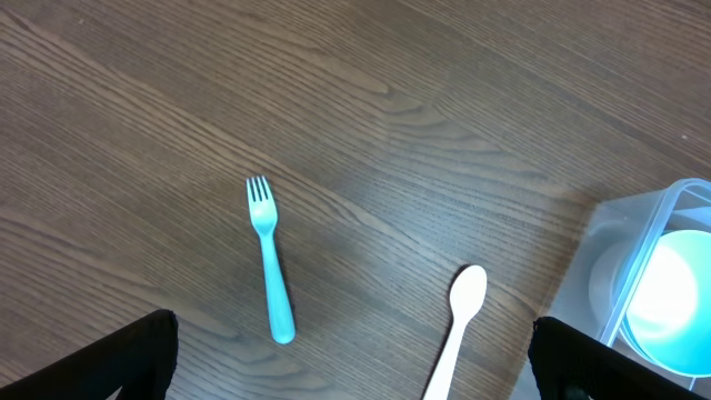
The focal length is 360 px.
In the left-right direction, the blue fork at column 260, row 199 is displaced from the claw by 9 centimetres left.
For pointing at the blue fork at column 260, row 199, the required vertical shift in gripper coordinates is down.
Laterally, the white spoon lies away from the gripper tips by 11 centimetres right.
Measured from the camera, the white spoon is 35 centimetres away.
